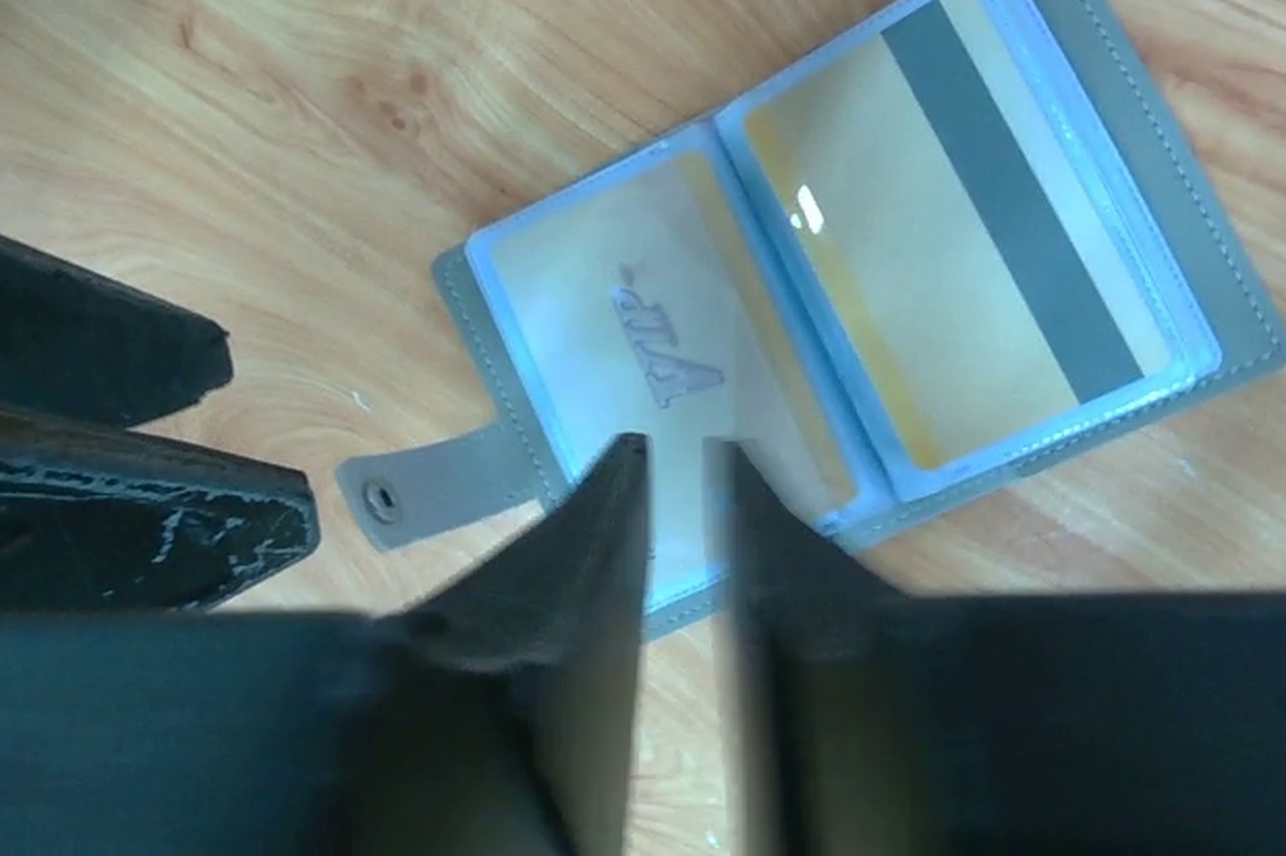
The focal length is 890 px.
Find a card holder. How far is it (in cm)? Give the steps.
Location: (785, 287)
Opposite edges: (429, 534), (1179, 133)
Span in the image = √((1179 − 429)² + (534 − 133)²) = 850 px
Actual span ≈ 17.8 cm
Depth = focal length × actual span / span in the image = 890 × 17.8 / 850 = 18.6 cm
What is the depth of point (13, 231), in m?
0.272
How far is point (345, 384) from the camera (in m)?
0.240
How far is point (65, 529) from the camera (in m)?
0.092
